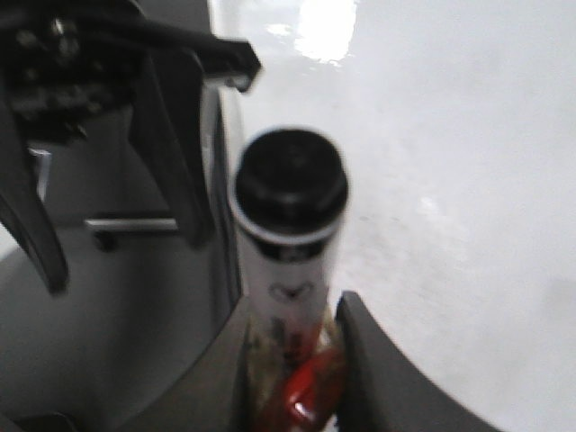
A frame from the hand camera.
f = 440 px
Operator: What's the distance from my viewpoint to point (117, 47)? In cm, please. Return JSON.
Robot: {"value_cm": 16.9}
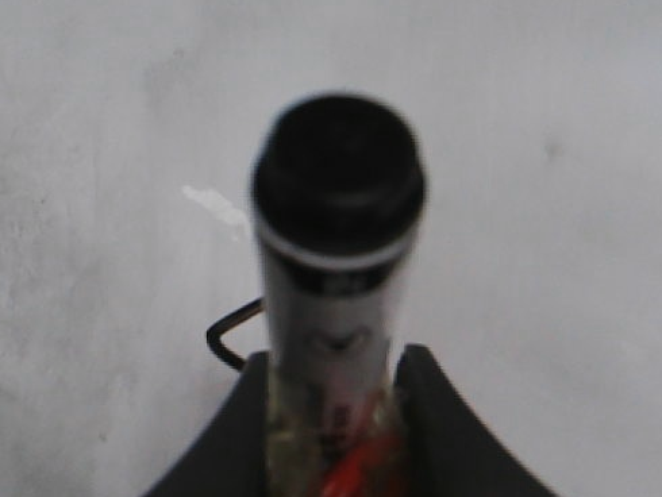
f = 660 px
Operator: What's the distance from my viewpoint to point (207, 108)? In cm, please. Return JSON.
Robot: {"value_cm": 20.0}
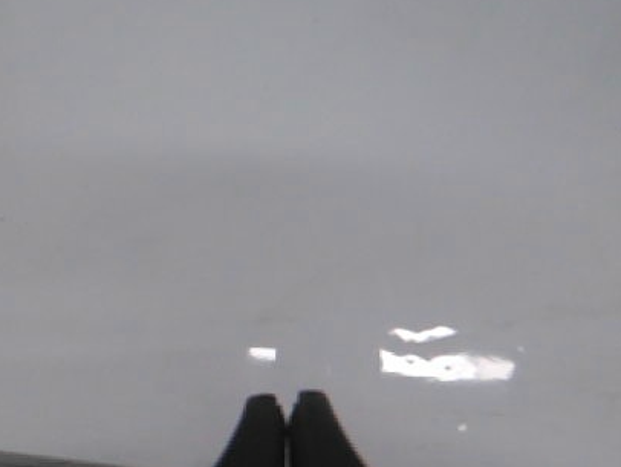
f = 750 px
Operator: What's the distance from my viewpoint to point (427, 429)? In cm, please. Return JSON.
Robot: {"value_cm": 16.2}
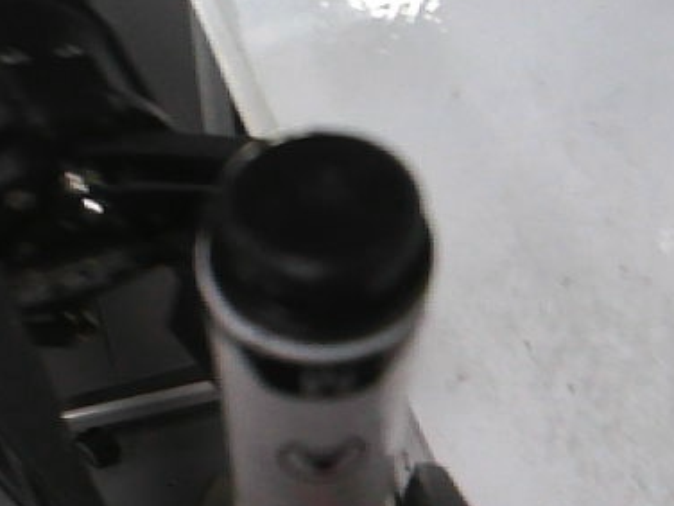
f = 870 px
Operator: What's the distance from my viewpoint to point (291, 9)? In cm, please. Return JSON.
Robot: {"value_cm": 53.7}
